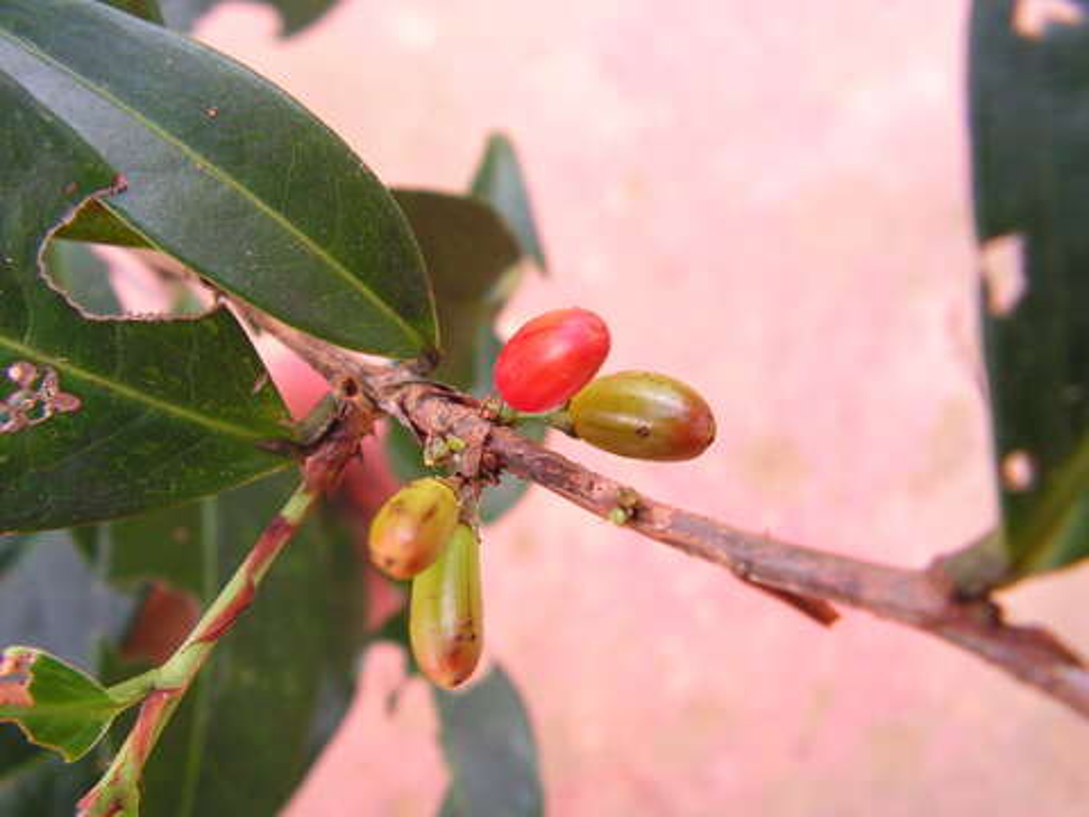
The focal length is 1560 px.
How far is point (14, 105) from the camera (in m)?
0.14
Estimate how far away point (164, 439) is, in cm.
15.2
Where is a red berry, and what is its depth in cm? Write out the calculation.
Location: (552, 359)
Opposite edges: (502, 396), (602, 321)
Size in pixels = sqrt((602 - 502)^2 + (396 - 321)^2) = 125 px
Actual size ≈ 1.2 cm
Depth = focal length * actual size / size in pixels = 1560 * 1.2 / 125 = 15.0 cm
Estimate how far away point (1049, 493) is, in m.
0.13
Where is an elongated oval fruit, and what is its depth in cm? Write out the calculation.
Location: (450, 611)
Opposite edges: (441, 686), (461, 523)
Size in pixels = sqrt((461 - 441)^2 + (686 - 523)^2) = 164 px
Actual size ≈ 1.5 cm
Depth = focal length * actual size / size in pixels = 1560 * 1.5 / 164 = 14.3 cm
